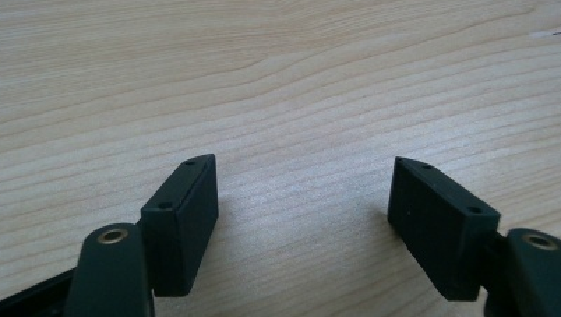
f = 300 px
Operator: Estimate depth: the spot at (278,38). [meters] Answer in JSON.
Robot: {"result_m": 0.155}
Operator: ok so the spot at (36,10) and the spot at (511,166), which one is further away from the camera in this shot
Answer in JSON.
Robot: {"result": "spot at (36,10)"}
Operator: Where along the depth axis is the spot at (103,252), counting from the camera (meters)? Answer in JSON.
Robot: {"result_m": 0.058}
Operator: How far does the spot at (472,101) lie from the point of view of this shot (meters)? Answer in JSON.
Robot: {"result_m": 0.137}
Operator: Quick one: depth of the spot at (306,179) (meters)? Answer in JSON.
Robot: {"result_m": 0.115}
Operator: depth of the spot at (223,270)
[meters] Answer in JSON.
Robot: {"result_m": 0.098}
